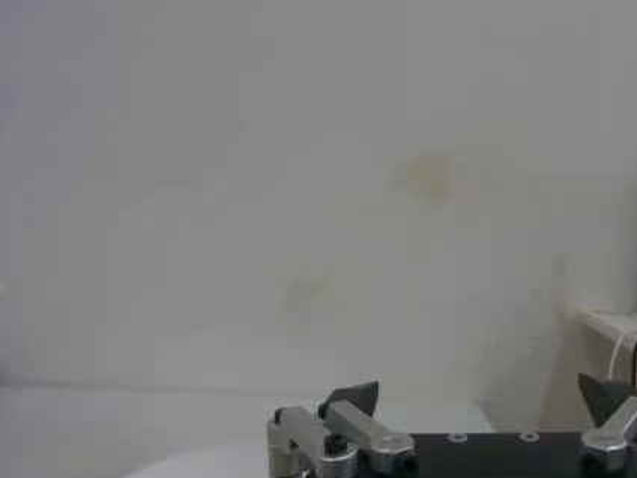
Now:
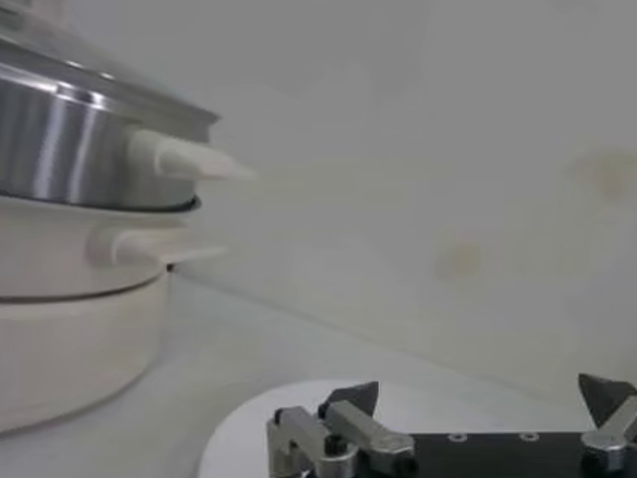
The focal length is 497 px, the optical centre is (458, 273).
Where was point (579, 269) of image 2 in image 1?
[423, 272]
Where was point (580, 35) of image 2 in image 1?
[366, 49]
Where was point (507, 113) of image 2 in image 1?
[313, 139]
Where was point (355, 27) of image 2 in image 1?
[131, 83]
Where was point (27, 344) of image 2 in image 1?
out of view
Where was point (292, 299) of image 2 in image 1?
[139, 374]
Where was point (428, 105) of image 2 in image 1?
[231, 148]
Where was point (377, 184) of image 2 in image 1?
[199, 237]
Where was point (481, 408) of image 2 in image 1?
hidden
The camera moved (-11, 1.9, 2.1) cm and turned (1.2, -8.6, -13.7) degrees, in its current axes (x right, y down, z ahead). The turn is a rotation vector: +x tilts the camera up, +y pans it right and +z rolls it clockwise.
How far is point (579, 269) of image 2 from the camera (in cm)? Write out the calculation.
Match in image 1: (423, 272)
Lens distortion: small
With the camera's turn undone = (423, 272) rotated by (-1.2, 8.6, 13.7) degrees = (497, 283)
Shift in x = 497 - 579 = -82 px
Pixels from centre = 497 - 458 = 39 px
Depth = (focal length * move right - pixels from centre * move ahead) / shift = (497 * (-11) - 39 * 2.1) / (-82) = (-5467 - 81.9) / (-82) = -5548.9 / (-82) = 67.7 cm
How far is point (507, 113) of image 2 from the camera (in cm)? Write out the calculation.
Match in image 1: (313, 139)
Lens distortion: small
With the camera's turn undone = (313, 139) rotated by (-1.2, 8.6, 13.7) degrees = (424, 133)
Shift in x = 424 - 507 = -83 px
Pixels from centre = 424 - 458 = -34 px
Depth = (focal length * move right - pixels from centre * move ahead) / shift = (497 * (-11) - (-34) * 2.1) / (-83) = (-5467 - (-71.4)) / (-83) = -5395.6 / (-83) = 65.0 cm
